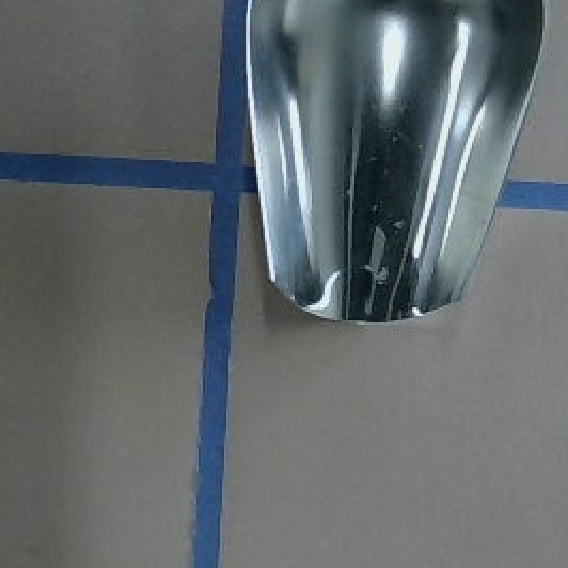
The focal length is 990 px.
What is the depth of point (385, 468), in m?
0.358
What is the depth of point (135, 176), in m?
0.354
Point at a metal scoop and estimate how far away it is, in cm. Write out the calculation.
Location: (393, 97)
Opposite edges: (246, 71), (534, 71)
Size in the image = 534 - 246 = 288 px
Physical size ≈ 9.4 cm
Distance from the camera = focal length · physical size / size in the image = 990 · 9.4 / 288 = 32.3 cm
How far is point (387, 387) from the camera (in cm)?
35.8
